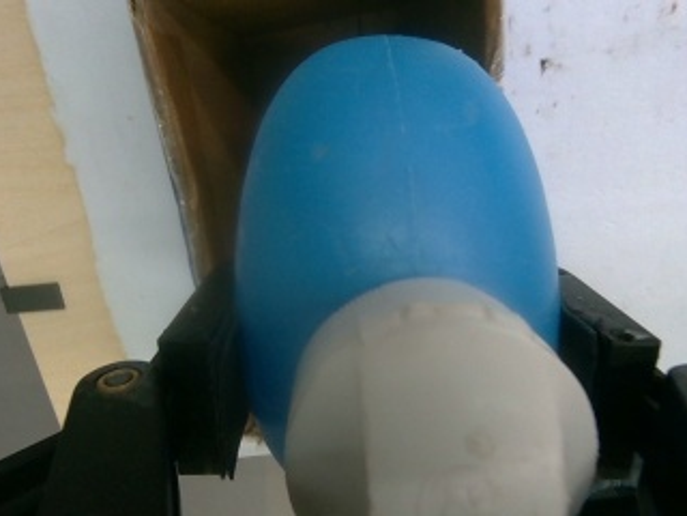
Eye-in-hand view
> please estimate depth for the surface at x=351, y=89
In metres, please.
~0.081 m.
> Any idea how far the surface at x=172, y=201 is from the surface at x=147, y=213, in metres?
~0.021 m.
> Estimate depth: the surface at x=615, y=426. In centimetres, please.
~7.6 cm.
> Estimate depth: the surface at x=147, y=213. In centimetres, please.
~31.5 cm.
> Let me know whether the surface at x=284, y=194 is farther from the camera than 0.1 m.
No.
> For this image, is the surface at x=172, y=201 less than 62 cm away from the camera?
Yes.
